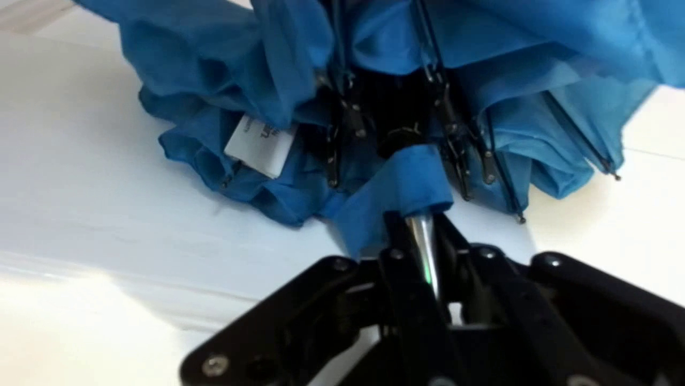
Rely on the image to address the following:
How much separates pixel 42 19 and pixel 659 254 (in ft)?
1.633

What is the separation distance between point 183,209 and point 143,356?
7.4 cm

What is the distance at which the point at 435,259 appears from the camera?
0.479ft

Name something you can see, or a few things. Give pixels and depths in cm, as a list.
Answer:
- bunched blue fabric umbrella (396,50): 14.2 cm

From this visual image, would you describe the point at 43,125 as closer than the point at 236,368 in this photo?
No

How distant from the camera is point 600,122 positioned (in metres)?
0.179

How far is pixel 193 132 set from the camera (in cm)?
18.8

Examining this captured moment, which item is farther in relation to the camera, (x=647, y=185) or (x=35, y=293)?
(x=647, y=185)

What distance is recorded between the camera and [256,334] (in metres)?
0.092

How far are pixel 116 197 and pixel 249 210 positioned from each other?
6.6cm

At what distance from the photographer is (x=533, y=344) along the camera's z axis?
0.079 metres

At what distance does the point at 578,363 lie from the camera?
73 mm

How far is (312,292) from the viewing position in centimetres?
10.7

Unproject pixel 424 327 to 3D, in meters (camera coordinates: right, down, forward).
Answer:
(0.017, 0.029, 0.087)

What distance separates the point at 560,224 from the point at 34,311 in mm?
258

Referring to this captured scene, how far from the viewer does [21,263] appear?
0.168m

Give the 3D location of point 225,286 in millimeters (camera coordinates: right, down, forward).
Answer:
(-54, 40, 176)

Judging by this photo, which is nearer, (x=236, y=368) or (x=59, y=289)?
(x=236, y=368)
